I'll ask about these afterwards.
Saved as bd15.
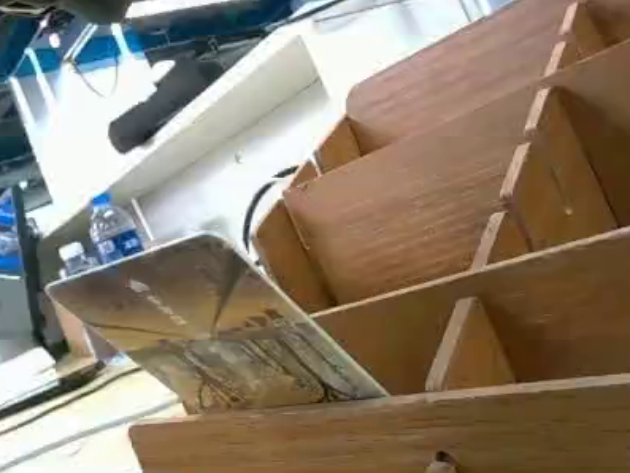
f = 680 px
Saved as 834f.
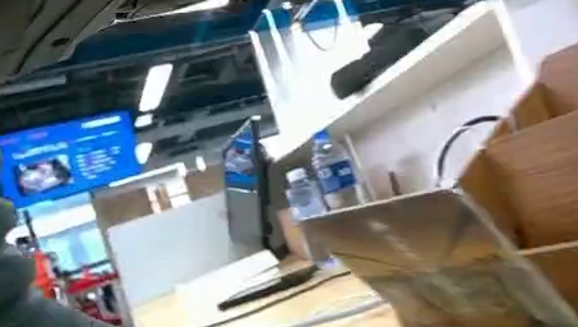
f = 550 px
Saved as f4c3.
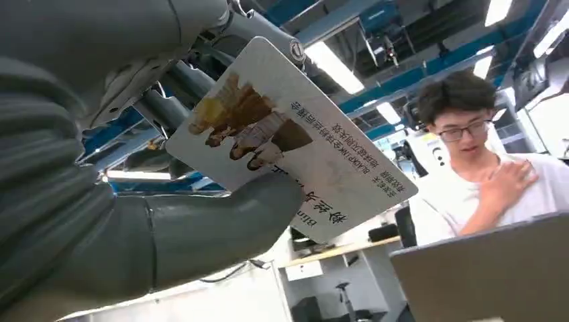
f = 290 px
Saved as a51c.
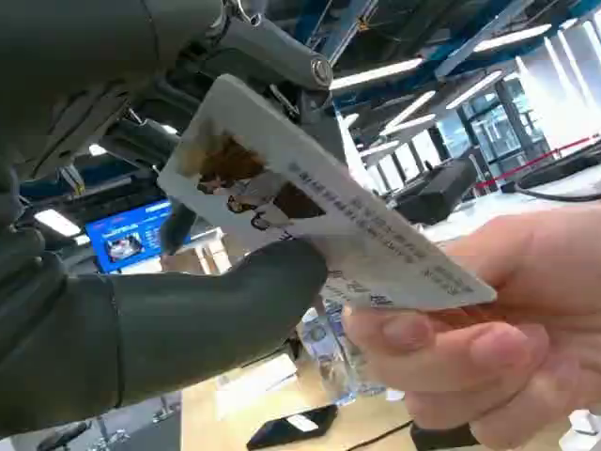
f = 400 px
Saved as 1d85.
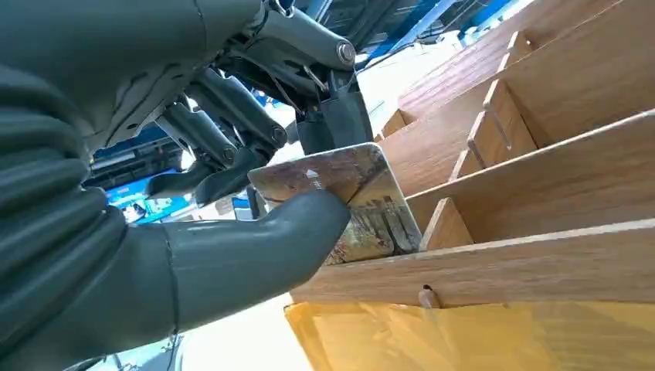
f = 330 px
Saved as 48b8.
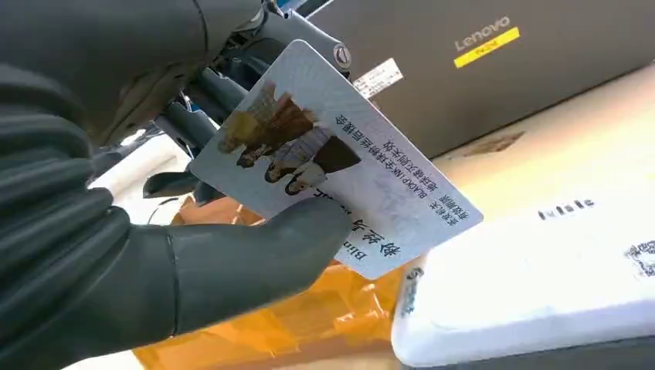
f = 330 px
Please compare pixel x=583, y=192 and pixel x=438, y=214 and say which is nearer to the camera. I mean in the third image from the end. Pixel x=583, y=192 is closer to the camera.
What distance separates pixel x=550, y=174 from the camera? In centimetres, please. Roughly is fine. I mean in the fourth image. It's 33 centimetres away.
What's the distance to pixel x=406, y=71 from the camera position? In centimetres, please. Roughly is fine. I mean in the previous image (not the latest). Its depth is about 52 centimetres.
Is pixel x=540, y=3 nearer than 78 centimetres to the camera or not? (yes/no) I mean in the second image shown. Yes.
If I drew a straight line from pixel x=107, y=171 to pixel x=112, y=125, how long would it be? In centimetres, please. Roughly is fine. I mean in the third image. roughly 65 centimetres
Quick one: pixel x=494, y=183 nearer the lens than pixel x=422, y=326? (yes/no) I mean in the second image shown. No.
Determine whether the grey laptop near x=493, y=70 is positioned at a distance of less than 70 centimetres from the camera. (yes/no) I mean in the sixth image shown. Yes.
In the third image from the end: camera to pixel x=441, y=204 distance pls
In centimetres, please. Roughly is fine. Depth: 47 centimetres.
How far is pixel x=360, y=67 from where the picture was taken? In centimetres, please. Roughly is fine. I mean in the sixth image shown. 39 centimetres.
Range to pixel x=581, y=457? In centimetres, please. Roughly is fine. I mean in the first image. Looks like 11 centimetres.
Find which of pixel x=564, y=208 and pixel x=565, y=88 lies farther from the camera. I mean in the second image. It would be pixel x=565, y=88.
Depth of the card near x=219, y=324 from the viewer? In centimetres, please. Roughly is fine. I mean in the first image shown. Looks like 13 centimetres.
